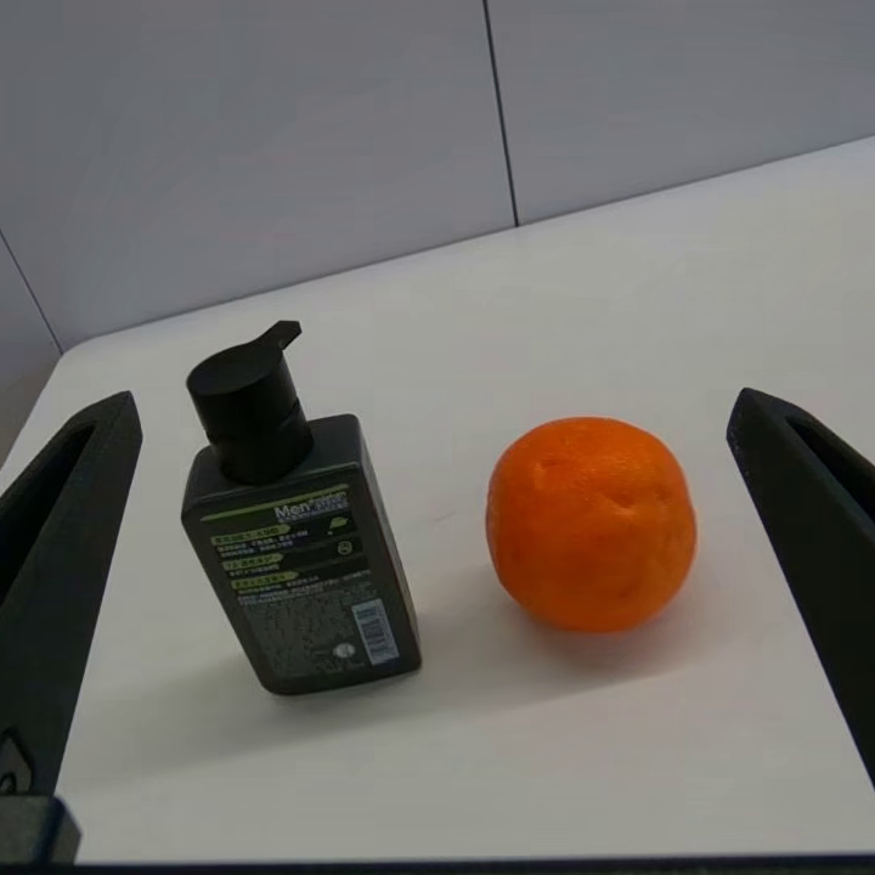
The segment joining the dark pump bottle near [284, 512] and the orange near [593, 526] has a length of 102 millimeters.
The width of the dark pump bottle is 65 millimeters.
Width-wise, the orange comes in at 72 millimeters.
